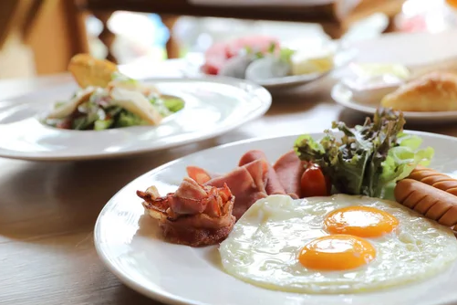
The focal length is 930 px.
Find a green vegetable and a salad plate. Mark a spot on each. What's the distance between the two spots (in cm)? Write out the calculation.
Green vegetable: pixel (367, 154), depth ≈ 67.2 cm
Salad plate: pixel (271, 61), depth ≈ 101.2 cm
Difference in the image plane ≈ 12.9 cm
Depth difference = 101.2 - 67.2 = 34.0 cm
Total distance = sqrt(difference in the image plane^2 + depth difference^2) = sqrt(12.9^2 + 34.0^2) = 36.4 cm
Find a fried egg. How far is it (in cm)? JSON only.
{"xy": [336, 244], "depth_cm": 59.0}
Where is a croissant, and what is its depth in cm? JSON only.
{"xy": [441, 94], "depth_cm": 83.0}
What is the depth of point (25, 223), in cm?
70.6
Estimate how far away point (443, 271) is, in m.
0.561
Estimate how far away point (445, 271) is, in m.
0.560
